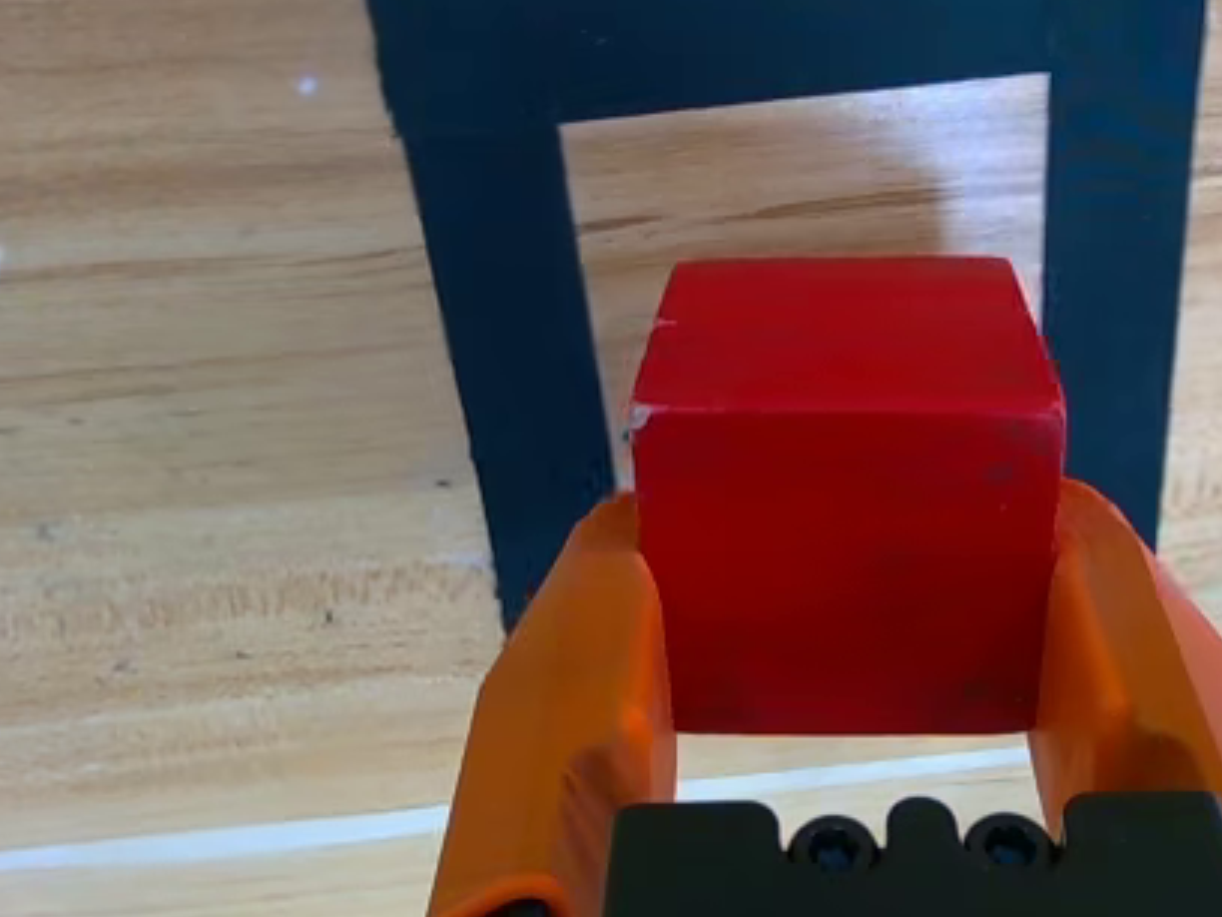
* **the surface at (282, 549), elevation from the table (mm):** 0
